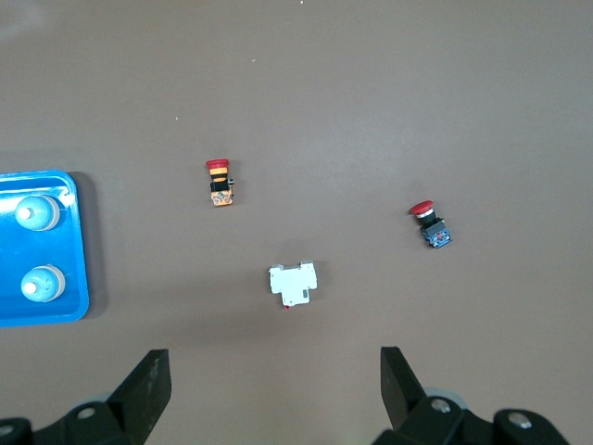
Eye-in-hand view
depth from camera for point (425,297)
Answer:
24.9 in.
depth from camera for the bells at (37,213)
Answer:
23.5 in.
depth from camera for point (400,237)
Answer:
24.7 in.
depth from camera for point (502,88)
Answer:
23.8 in.
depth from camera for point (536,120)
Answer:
23.9 in.
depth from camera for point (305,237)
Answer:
24.8 in.
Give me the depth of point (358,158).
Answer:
24.3 in.
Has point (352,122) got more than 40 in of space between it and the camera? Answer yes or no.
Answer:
No.
